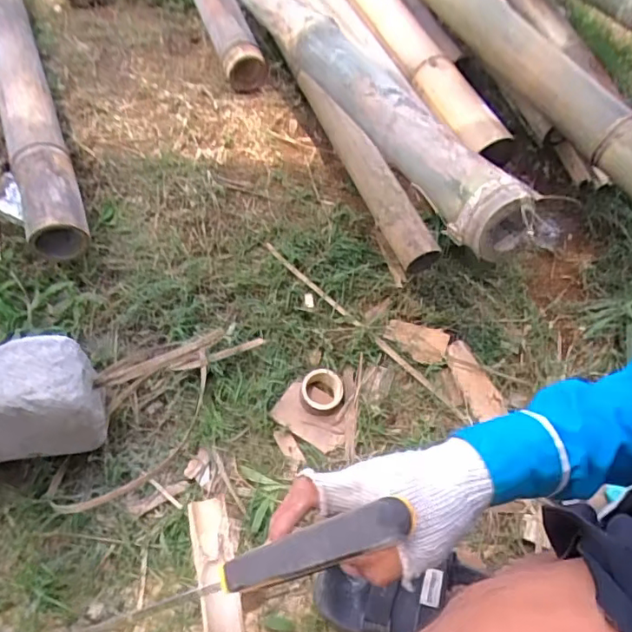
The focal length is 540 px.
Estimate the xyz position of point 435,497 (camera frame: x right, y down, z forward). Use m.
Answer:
(0.080, 0.122, 0.360)

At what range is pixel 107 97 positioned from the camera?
2.915 ft

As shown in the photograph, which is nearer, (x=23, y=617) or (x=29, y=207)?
(x=23, y=617)

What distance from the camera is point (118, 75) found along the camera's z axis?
3.031 ft

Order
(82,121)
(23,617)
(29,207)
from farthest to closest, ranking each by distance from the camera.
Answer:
1. (82,121)
2. (29,207)
3. (23,617)

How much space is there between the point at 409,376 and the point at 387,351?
46 mm

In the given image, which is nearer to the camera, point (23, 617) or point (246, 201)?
point (23, 617)

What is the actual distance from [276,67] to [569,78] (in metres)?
0.51

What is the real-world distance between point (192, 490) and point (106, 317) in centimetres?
27.0

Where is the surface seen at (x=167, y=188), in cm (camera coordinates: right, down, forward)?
(-22.3, -19.1, 80.9)

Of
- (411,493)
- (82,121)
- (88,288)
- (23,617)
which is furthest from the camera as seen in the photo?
(82,121)

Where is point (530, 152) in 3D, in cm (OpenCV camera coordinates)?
(33.5, -25.5, 83.9)

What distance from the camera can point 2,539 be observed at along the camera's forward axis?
24.31 inches

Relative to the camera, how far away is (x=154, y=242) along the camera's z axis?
2.569 feet

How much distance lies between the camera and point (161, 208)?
801 millimetres

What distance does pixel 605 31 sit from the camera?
0.98 metres

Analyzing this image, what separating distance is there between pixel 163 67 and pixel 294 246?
444mm

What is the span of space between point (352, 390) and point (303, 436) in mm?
90

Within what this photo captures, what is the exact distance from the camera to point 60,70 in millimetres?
917

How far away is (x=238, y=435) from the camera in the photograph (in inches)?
27.65

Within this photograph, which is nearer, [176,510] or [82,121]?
[176,510]

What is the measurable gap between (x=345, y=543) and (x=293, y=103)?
77.6 cm

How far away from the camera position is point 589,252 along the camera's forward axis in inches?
31.85
